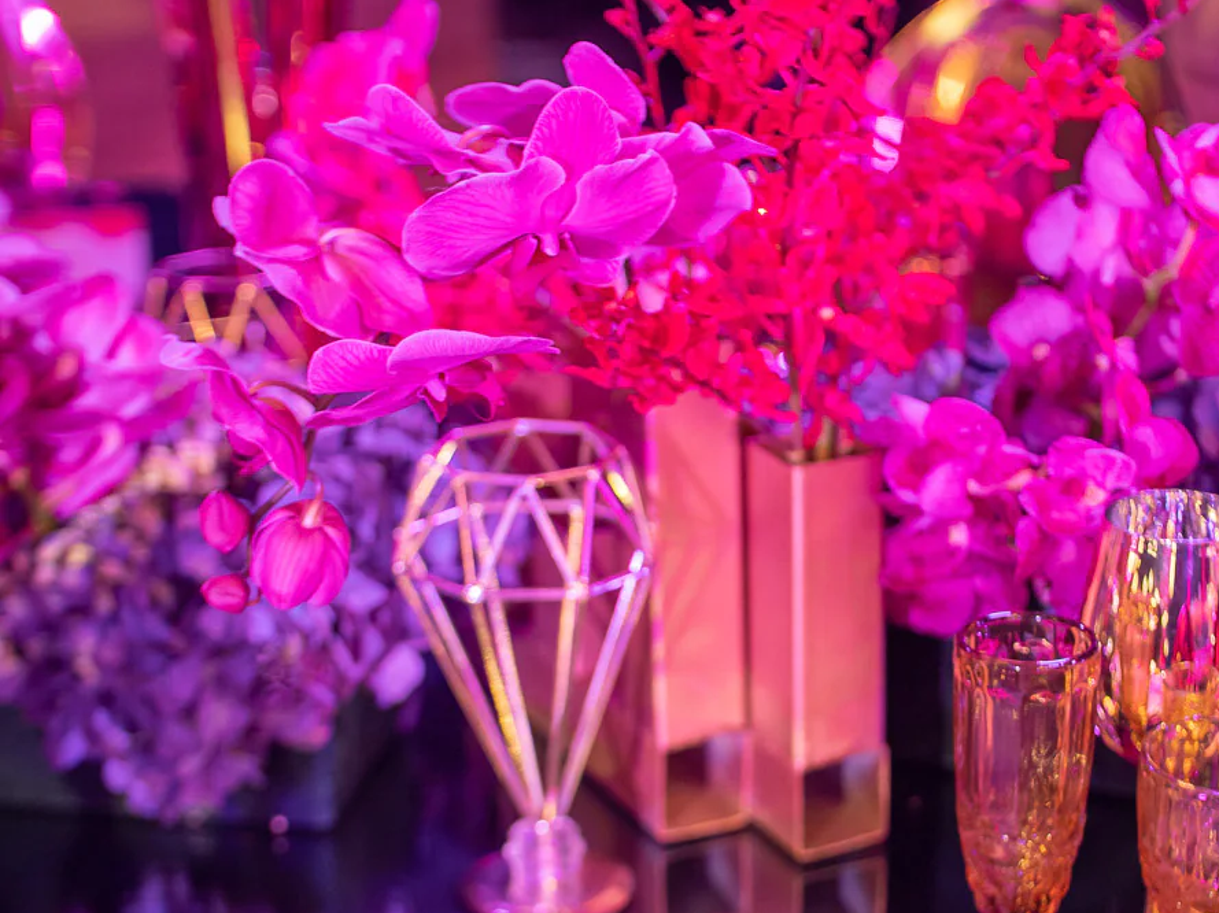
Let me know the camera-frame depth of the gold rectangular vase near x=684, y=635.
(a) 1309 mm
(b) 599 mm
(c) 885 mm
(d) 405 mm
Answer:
a
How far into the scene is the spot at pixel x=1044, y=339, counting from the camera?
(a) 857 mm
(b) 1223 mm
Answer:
b
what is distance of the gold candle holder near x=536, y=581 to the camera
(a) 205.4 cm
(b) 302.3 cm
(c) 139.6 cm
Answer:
c
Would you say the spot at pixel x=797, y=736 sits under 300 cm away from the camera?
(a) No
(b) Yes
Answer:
b
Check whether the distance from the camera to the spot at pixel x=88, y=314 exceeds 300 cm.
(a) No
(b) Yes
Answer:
a
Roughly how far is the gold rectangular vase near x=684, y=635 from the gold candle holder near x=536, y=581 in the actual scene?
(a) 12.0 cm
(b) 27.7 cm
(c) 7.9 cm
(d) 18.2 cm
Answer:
a
